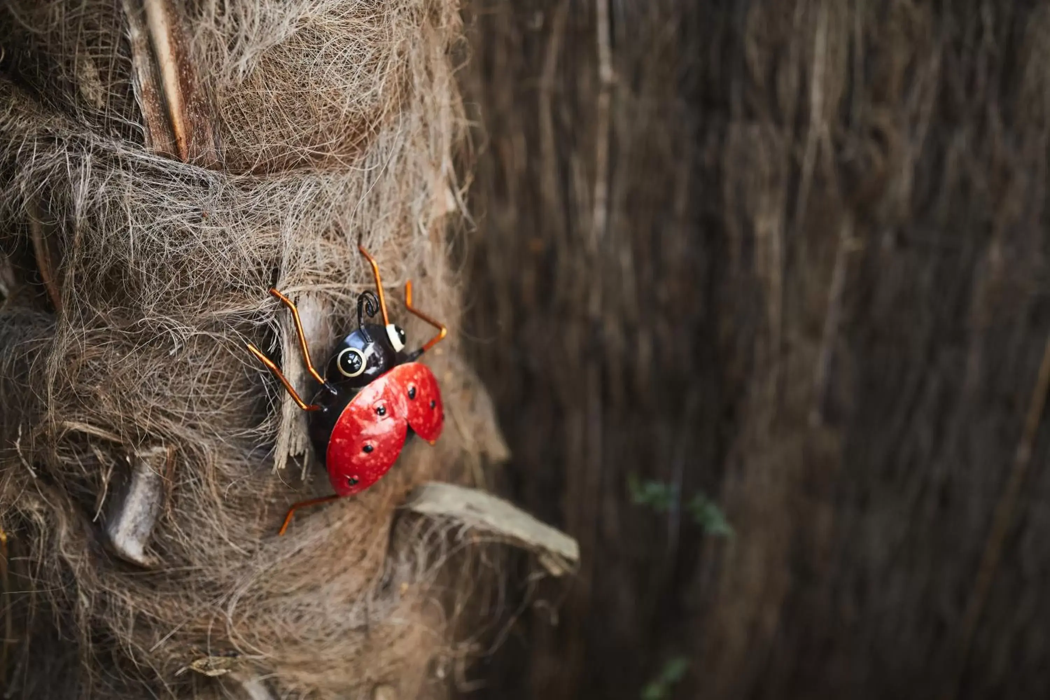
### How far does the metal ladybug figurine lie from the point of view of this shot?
47.9 cm

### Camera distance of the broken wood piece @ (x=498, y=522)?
57.1 cm

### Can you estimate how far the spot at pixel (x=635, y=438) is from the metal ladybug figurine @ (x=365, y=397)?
34.8 cm

